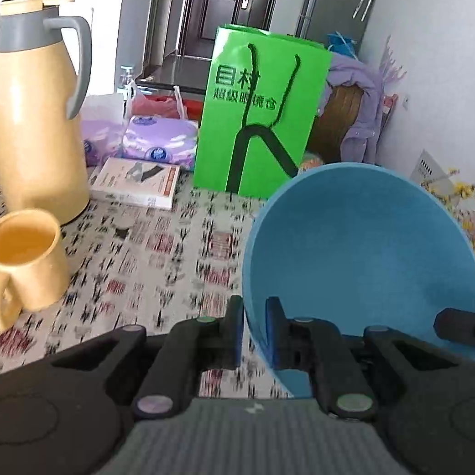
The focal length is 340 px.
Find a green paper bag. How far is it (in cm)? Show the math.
Position in the image: (258, 113)
Opposite edges: (204, 103), (312, 127)
Span in the image = √((312 − 204)² + (127 − 103)²) = 111 px
Real span ≈ 17.1 cm
Depth = focal length × real span ÷ span in the image = 340 × 17.1 ÷ 111 = 52.4 cm
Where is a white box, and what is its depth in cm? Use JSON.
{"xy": [137, 182], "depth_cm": 51.6}
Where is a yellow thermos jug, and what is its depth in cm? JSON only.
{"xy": [34, 109], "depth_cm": 32.2}
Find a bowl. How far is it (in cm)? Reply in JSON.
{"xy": [363, 255], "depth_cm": 21.8}
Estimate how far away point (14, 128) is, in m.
0.323
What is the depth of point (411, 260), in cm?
21.0
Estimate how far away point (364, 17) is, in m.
2.507
